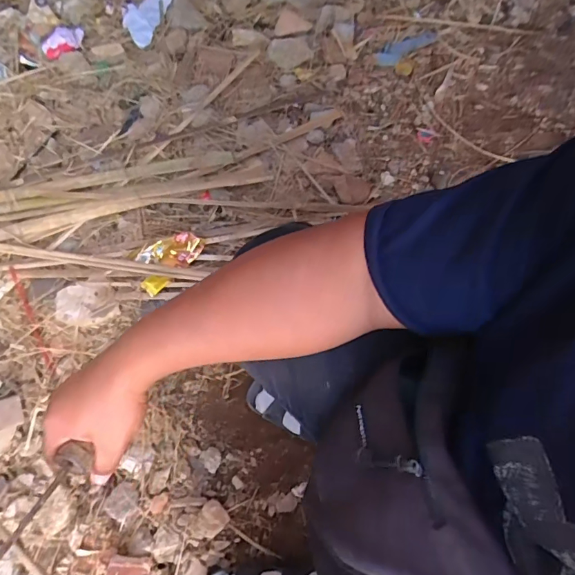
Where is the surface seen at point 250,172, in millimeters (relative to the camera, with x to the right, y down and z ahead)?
(-79, -246, 932)

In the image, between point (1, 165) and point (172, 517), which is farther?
point (1, 165)

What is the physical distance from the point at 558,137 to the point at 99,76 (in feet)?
3.486

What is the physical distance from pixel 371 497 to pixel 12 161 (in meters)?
1.010

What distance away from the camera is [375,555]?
305mm

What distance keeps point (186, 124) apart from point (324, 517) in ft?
2.773

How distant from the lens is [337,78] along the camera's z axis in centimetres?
103.9

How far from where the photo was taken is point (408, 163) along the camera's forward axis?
3.171 feet

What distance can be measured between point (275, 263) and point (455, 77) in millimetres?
958

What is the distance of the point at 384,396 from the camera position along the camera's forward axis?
1.191 feet

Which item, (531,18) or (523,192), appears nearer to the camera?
(523,192)

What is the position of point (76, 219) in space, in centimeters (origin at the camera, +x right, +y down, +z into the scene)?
(-42.3, -13.6, 87.9)

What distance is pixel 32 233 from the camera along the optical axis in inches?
34.13

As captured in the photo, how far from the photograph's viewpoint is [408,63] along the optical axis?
1.053 meters

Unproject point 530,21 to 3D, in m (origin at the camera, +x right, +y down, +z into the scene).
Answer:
(0.636, -0.696, 1.143)

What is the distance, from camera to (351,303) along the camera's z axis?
0.354 metres

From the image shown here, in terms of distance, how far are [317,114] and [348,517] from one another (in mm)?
848

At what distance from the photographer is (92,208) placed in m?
0.880

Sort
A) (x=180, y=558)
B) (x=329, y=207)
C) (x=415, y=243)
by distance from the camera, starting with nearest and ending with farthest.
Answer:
(x=415, y=243) → (x=180, y=558) → (x=329, y=207)

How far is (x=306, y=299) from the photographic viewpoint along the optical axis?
0.355 meters

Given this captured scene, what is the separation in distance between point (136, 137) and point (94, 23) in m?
0.406

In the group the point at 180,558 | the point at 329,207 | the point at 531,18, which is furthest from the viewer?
the point at 531,18

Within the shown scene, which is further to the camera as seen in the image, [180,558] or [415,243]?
[180,558]
